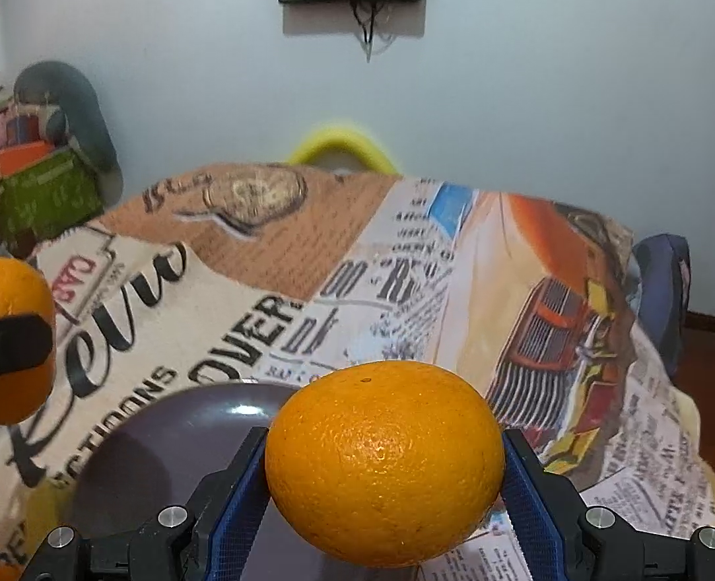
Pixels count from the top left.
Input: Compute the depth of the spot at column 123, row 411 in camera coordinates.
Output: about 25.2 cm
Input: What is the depth value of the spot at column 371, row 134?
Output: about 119.1 cm
Input: Which is farther from the spot the photo was taken from, the spot at column 478, row 267 or the spot at column 622, row 160?
Output: the spot at column 622, row 160
Input: Quick check: how far is the spot at column 622, row 160 from the spot at column 478, row 267?
Output: about 105.7 cm
Input: In this image, which is closer: the spot at column 120, row 94 or the spot at column 660, row 364?
Output: the spot at column 660, row 364
Input: What distance separates the spot at column 545, row 74 from the camera?
Output: about 97.9 cm
Input: how far away is the spot at column 371, row 134 from the spot at column 660, row 364
Output: about 106.1 cm
